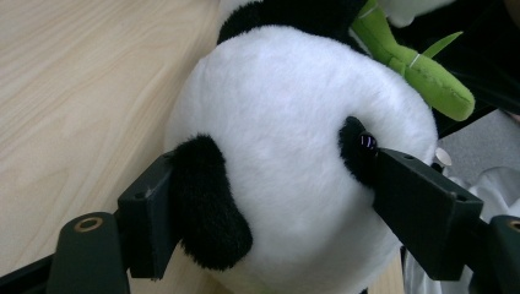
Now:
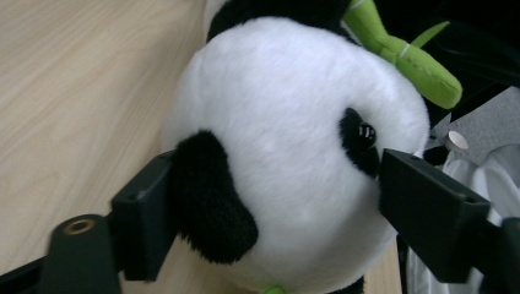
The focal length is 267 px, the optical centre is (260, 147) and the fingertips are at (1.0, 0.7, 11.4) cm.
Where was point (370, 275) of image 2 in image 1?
[375, 289]
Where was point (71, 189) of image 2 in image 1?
[82, 185]
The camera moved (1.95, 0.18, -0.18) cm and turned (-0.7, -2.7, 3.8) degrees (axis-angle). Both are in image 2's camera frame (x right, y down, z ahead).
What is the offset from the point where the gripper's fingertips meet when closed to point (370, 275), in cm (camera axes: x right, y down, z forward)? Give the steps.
In image 1: (375, 289)
Lens distortion: small
Corrected for the turn = (375, 289) rotated by (0.7, 2.7, -3.8) degrees = (399, 280)
Parallax in x = 399 − 370 = 29 px
Pixels from centre = 399 − 260 = 139 px
Depth = (focal length × move right − pixels from centre × move ahead) ÷ parallax = (267 × 1.95 − 139 × (-0.18)) ÷ 29 = (520.65 − (-25.02)) ÷ 29 = 545.67 ÷ 29 = 18.8 cm
Right of the camera ≈ 7.9 cm
Down from the camera ≈ 9.1 cm
Offset = (right, down, depth) − fingertips = (7.9, 9.1, 18.8) − (1.0, 0.7, 11.4) = (6.9, 8.4, 7.4) cm
Would closing now pinch that exact spot? no
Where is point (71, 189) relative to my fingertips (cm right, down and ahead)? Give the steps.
In image 1: (82, 185)
Lens distortion: small
Corrected for the turn = (82, 185) rotated by (0.7, 2.7, -3.8) degrees = (103, 192)
Parallax in x = 103 − 71 = 32 px
Pixels from centre = 103 − 260 = -157 px
Depth = (focal length × move right − pixels from centre × move ahead) ÷ parallax = (267 × 1.95 − (-157) × (-0.18)) ÷ 32 = (520.65 − 28.26) ÷ 32 = 492.39 ÷ 32 = 15.4 cm
Right of the camera = (x − centre x) × depth ÷ focal length = (71 − 260) × 15.4 ÷ 267 = -10.9 cm
Down from the camera = (y − centre y) × depth ÷ focal length = (189 − 147) × 15.4 ÷ 267 = 2.4 cm
Offset = (right, down, depth) − fingertips = (-10.9, 2.4, 15.4) − (1.0, 0.7, 11.4) = (-11.9, 1.7, 4.0) cm
Would closing now pinch that exact spot? no
